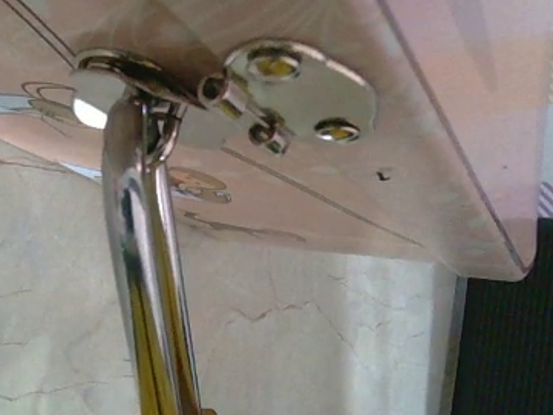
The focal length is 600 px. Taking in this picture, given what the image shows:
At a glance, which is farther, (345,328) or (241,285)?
(345,328)

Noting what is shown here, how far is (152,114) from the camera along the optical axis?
0.219 feet

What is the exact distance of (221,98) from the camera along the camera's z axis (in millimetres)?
64

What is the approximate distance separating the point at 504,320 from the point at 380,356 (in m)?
0.181

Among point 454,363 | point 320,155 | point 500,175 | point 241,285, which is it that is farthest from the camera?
point 454,363

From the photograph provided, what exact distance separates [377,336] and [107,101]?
296 mm

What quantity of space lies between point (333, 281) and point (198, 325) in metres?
0.107

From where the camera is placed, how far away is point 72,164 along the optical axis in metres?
0.127

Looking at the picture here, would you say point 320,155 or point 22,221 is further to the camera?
point 22,221

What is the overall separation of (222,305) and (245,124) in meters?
0.131

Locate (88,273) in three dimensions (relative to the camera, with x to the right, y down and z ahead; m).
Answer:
(-0.045, 0.016, 0.139)

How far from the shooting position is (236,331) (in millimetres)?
203

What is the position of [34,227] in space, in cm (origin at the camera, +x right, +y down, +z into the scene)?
(-5.2, 0.4, 12.4)

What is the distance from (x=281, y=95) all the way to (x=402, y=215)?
53 millimetres

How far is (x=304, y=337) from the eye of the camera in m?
0.254

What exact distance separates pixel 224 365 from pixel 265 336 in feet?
0.094

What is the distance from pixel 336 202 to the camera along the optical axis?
109 millimetres

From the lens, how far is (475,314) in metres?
0.501

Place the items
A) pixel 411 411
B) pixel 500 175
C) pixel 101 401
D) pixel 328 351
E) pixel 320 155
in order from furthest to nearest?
1. pixel 411 411
2. pixel 328 351
3. pixel 101 401
4. pixel 500 175
5. pixel 320 155

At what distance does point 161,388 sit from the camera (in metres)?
0.068

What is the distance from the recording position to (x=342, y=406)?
301 millimetres

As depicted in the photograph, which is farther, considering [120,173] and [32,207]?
[32,207]

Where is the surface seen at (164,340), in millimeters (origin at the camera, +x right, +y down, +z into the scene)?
(-12, 15, 66)
